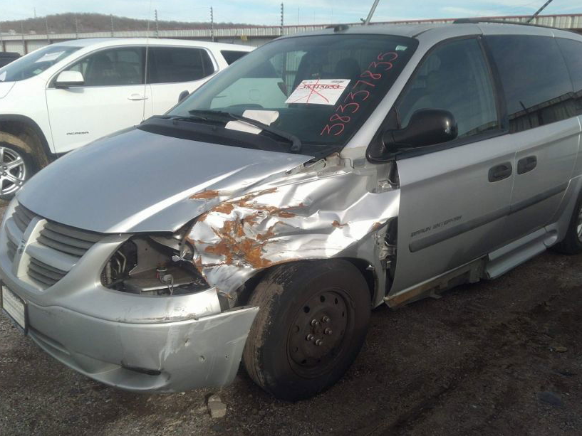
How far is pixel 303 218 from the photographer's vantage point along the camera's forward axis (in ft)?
8.26

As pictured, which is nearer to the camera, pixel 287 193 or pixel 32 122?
pixel 287 193

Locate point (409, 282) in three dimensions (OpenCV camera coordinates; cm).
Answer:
(68, 37, 313)

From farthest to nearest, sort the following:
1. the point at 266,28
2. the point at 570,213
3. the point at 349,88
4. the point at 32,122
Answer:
the point at 266,28
the point at 32,122
the point at 570,213
the point at 349,88

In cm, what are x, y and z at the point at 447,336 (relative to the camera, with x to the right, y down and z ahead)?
(99, 75, 347)

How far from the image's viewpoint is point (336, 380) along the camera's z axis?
2842mm

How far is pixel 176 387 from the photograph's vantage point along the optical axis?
233cm

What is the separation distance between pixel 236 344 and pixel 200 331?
190 millimetres

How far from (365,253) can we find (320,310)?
14.3 inches

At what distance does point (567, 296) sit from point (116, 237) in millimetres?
3360

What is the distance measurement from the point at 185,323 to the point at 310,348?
721mm

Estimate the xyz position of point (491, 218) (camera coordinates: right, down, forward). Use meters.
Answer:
(1.28, 0.00, 3.47)

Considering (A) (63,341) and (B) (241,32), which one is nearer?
(A) (63,341)

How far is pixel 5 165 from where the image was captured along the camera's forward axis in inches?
248

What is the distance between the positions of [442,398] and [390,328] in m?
0.79

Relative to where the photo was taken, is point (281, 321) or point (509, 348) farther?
point (509, 348)

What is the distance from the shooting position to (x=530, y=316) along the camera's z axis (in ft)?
12.3

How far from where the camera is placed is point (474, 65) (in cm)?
342

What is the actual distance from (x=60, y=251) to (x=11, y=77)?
497cm

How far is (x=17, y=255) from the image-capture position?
264 cm

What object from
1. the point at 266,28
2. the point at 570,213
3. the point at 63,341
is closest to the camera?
the point at 63,341

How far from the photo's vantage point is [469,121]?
10.8 ft

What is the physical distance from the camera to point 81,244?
94.0 inches
